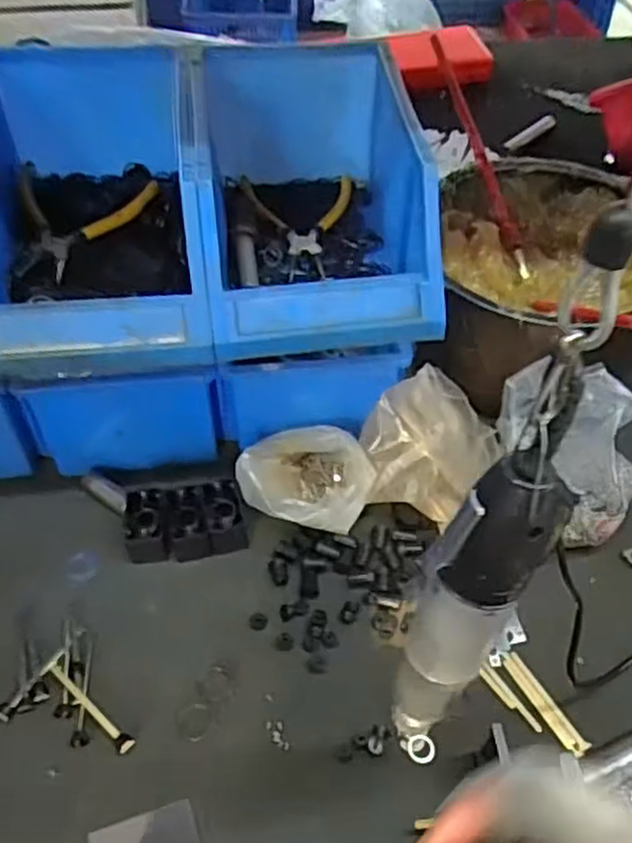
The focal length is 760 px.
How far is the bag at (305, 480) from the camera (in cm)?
61.3
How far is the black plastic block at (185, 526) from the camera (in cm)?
59.7
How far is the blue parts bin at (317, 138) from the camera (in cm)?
54.9
